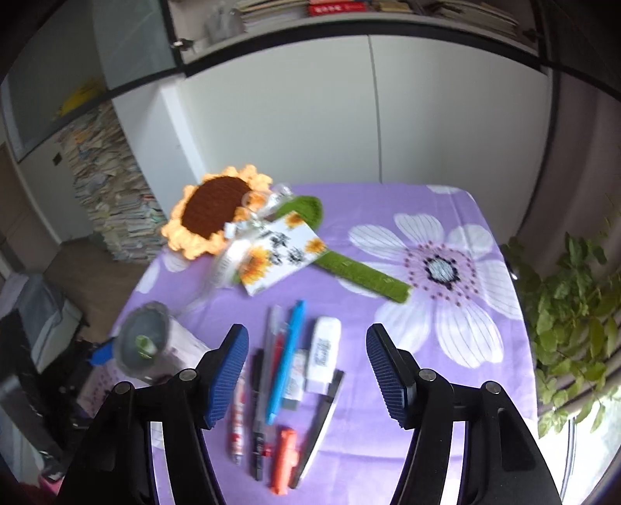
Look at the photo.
> Which of the orange marker and the red patterned pen at column 237, row 420 is at the greater distance from the camera? Use a full sentence.
Depth comparison of the orange marker and the red patterned pen at column 237, row 420: the farther is the red patterned pen.
> I need the width of the white correction tape. Use a full sentence.
For the white correction tape, the width is 2.8 cm.
> I need to know which is nearer the camera, the blue pen at column 285, row 361 or the holder. Use a full sentence.
The blue pen at column 285, row 361 and the holder differ in depth, and the closer of them is the holder.
